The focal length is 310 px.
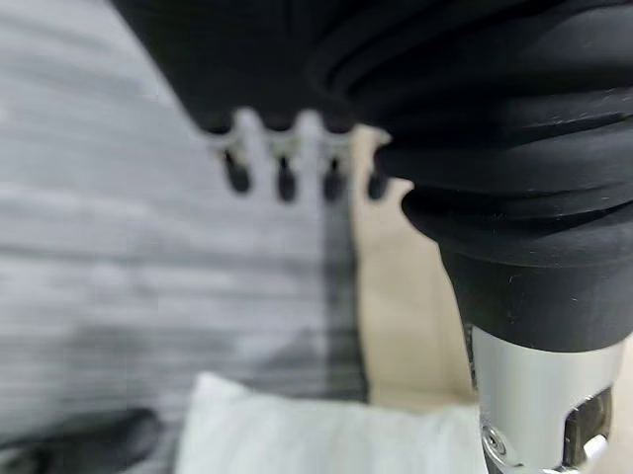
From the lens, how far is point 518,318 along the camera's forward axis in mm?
82

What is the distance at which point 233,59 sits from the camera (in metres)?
0.073

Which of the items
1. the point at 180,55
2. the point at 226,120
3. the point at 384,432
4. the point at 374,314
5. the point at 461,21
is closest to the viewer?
the point at 461,21

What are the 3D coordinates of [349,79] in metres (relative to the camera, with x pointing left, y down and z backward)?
(-0.006, -0.040, -0.071)

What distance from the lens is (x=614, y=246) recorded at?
2.40 inches

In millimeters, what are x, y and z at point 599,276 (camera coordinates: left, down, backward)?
(-63, 5, -70)

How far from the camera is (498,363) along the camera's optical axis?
0.093 m

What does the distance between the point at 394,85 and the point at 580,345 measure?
0.259 feet

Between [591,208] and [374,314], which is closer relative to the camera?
[591,208]

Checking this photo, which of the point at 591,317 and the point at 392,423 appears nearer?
the point at 591,317

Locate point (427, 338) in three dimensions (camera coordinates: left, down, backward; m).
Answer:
(-0.136, 0.109, -0.405)

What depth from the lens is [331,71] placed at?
72mm

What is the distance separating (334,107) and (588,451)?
12.9 cm

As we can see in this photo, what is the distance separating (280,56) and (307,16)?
0.47 inches

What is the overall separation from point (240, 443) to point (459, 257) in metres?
0.302

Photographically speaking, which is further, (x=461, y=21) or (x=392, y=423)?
(x=392, y=423)

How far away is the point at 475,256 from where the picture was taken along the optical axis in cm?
7.3

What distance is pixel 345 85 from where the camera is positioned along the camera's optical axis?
0.241 feet

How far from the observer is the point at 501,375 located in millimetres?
94

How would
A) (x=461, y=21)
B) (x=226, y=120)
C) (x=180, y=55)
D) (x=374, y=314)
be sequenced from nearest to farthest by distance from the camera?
1. (x=461, y=21)
2. (x=180, y=55)
3. (x=226, y=120)
4. (x=374, y=314)

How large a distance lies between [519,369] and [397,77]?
0.085 metres

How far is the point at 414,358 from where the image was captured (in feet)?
1.363

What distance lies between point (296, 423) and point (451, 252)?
0.271m
